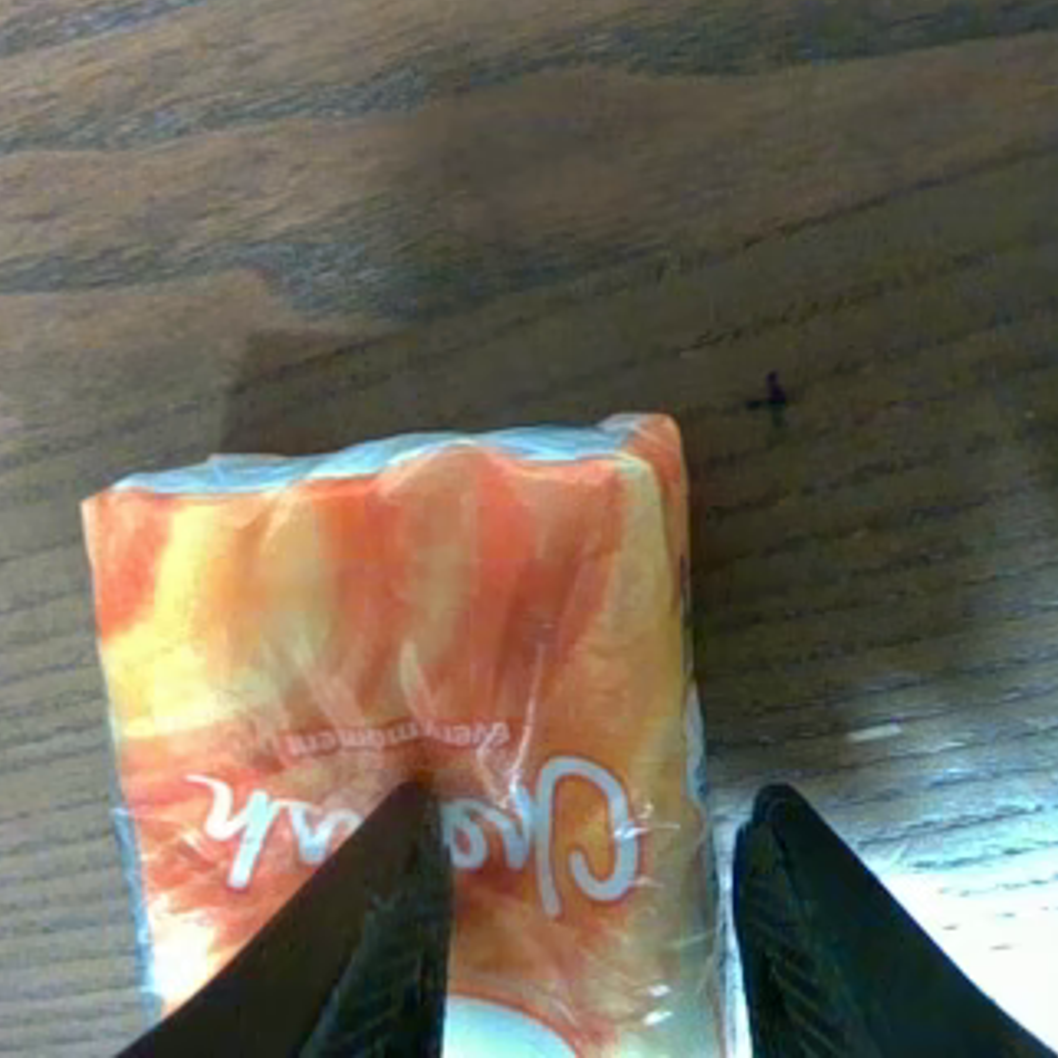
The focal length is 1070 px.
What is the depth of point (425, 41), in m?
0.107
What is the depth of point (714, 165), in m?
0.103
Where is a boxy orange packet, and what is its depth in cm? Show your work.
Location: (389, 609)
Edges: (118, 774), (698, 733)
Apparent size = √((698 - 118)² + (774 - 733)²) = 581 px
Physical size ≈ 5.1 cm
Distance from the camera = focal length × physical size / apparent size = 1070 × 5.1 / 581 = 9.4 cm
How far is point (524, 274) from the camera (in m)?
0.108
